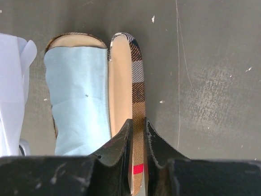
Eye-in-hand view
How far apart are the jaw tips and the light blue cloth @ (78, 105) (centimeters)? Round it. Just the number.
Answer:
7
